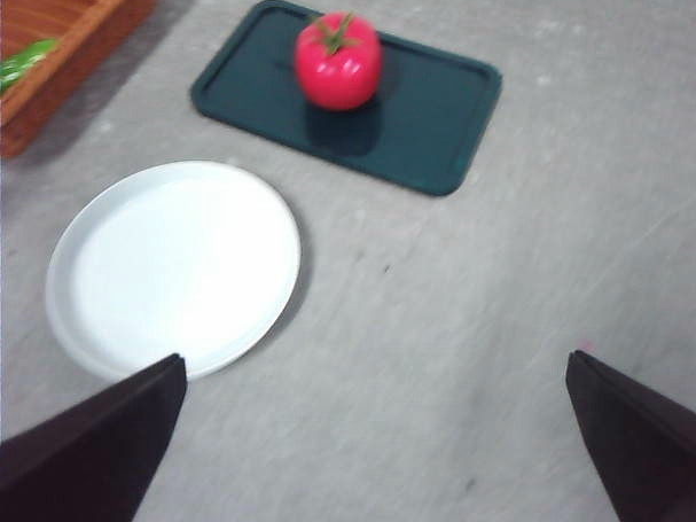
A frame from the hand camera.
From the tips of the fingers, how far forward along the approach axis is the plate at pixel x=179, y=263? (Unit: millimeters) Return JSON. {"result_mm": 270}
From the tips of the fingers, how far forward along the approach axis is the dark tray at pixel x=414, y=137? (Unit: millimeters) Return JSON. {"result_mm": 366}
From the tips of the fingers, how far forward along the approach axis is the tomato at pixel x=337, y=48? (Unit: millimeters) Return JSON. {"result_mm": 353}
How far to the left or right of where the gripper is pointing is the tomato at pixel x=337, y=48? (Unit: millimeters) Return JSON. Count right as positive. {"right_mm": -32}
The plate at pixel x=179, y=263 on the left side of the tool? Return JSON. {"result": true}
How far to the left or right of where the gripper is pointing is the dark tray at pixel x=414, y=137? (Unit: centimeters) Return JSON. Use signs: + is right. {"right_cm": 3.5}
